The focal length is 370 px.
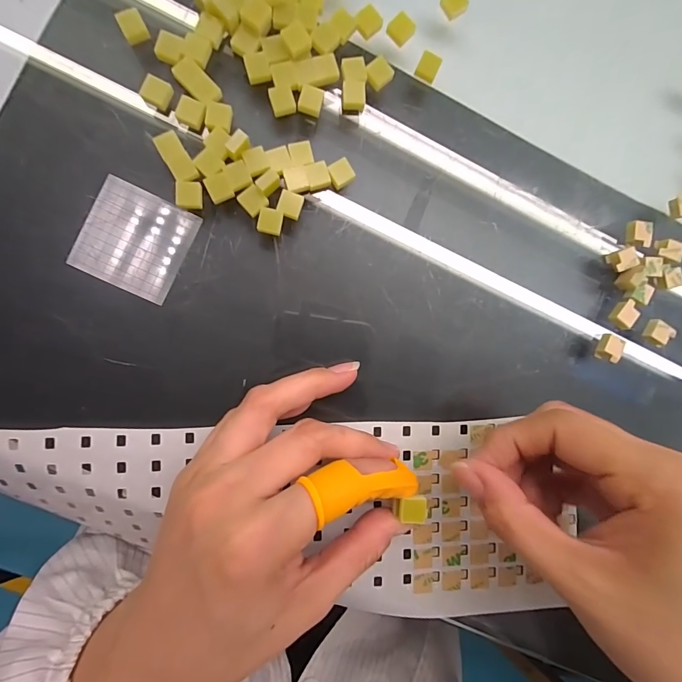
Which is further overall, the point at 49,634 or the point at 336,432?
the point at 49,634

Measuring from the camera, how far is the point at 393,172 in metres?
0.919

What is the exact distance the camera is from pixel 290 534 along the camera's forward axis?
126mm

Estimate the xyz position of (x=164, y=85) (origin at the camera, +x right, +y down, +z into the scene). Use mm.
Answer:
(-78, -112, 165)

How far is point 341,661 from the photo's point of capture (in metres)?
0.298

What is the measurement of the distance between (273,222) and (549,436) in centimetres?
14.6

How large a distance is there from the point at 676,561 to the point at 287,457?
5.03 inches

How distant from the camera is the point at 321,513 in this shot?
0.132m

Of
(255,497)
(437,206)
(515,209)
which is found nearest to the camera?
(255,497)

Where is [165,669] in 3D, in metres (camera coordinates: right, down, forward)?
(-0.063, 0.118, 0.135)

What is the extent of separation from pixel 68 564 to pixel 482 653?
2.132 ft

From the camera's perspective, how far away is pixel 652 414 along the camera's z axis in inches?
37.53

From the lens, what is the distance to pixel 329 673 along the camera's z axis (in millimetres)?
290

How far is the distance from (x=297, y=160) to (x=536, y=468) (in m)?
0.179

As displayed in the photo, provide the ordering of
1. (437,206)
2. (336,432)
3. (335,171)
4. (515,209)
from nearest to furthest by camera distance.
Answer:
1. (336,432)
2. (335,171)
3. (515,209)
4. (437,206)

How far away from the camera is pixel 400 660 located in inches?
12.49

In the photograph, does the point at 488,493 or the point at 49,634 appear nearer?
the point at 488,493

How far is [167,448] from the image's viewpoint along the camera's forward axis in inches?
6.66

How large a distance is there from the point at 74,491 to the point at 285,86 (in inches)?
8.17

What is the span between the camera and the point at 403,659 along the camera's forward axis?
0.319 meters

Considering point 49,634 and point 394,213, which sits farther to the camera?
point 394,213

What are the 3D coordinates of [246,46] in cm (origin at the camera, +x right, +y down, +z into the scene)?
(-4.2, -13.3, 16.9)

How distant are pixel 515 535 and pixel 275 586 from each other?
3.45 inches
